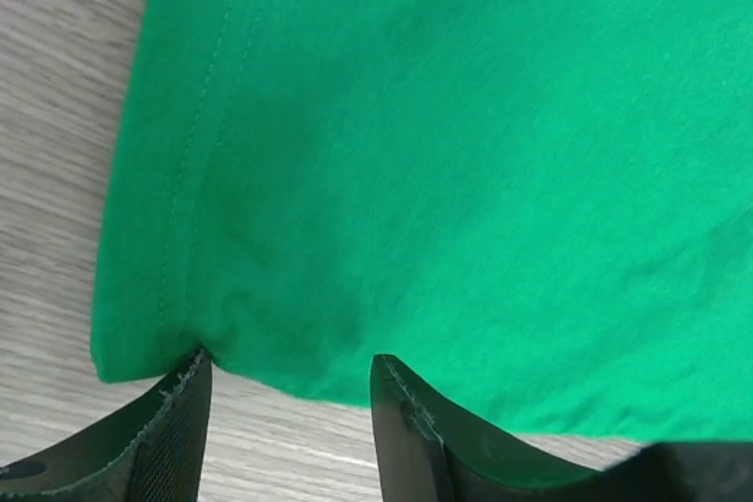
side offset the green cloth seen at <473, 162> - 5 centimetres to the right
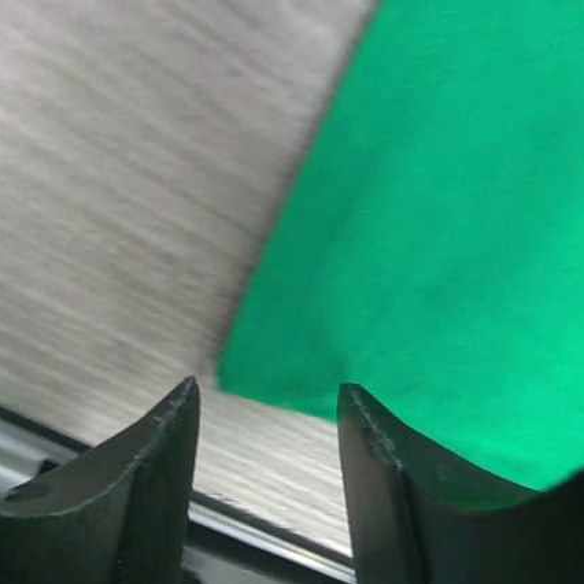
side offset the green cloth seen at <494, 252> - 6 centimetres to the right
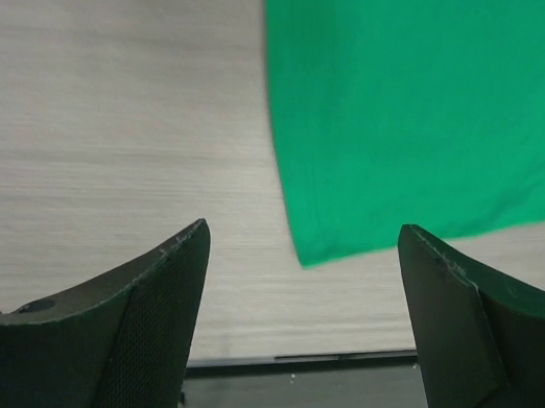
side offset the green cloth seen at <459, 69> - 9 centimetres to the right
